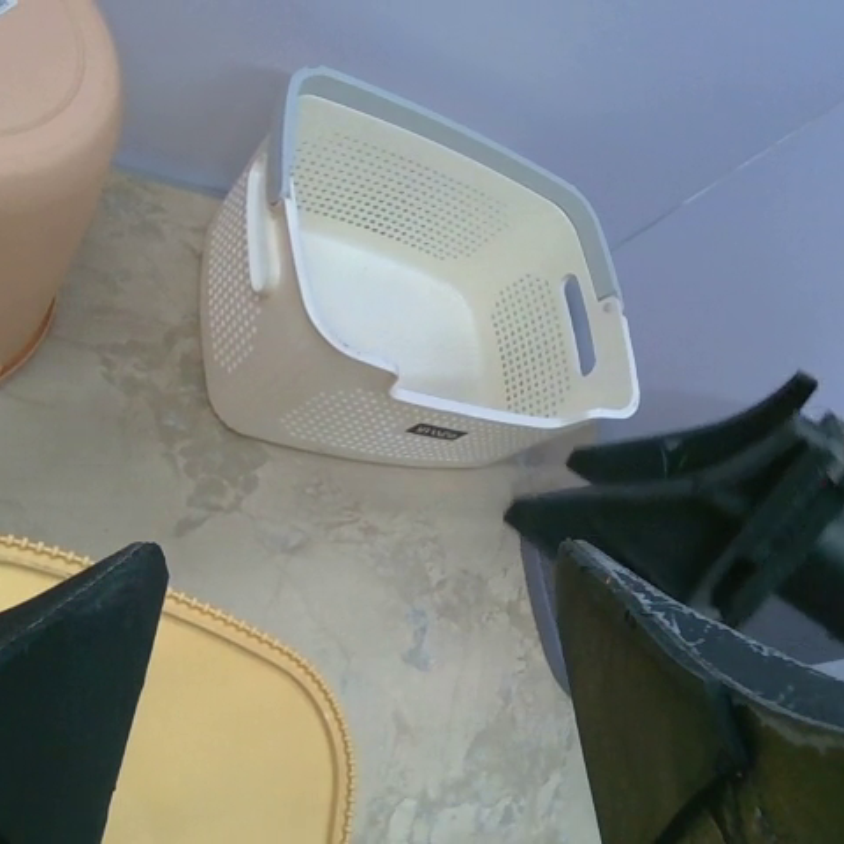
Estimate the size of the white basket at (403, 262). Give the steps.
Actual size ~ 40.3 cm
Opposite edges: (215, 221), (637, 401)
Apparent size = sqrt((637 - 215)**2 + (401 - 221)**2) = 459 px
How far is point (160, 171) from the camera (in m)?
0.711
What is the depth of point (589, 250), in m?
0.784
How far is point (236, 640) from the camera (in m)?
0.284
